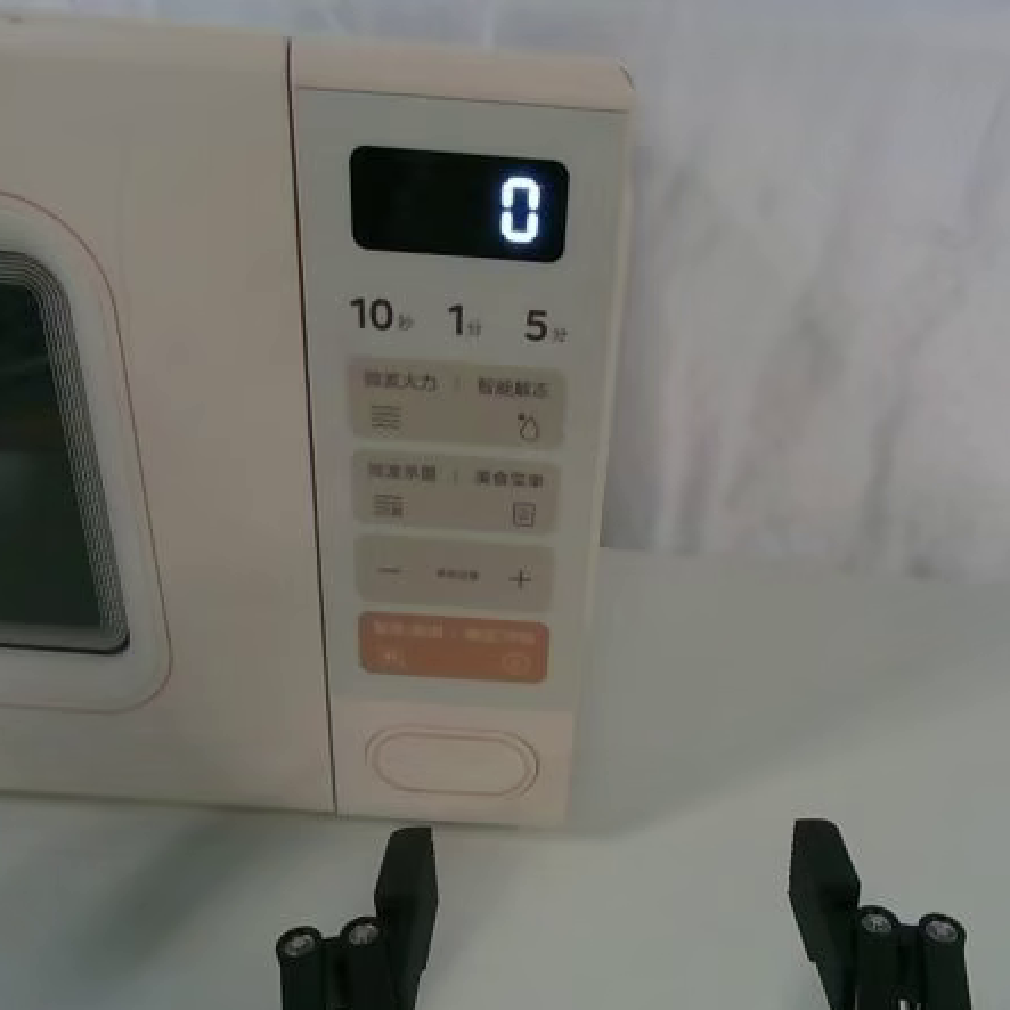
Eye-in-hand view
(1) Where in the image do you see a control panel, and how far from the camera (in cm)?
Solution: (x=454, y=459), 27.9 centimetres
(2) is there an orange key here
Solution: yes
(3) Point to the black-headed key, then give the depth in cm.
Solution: I don't see the black-headed key anywhere in the frame.
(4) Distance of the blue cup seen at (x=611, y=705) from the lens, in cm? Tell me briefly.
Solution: This image doesn't seem to have a blue cup in it.
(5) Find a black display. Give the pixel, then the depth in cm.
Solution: (x=457, y=206), 24.3 centimetres
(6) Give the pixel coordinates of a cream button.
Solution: (x=450, y=762)
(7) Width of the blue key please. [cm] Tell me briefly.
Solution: The camera can't see the blue key from here.
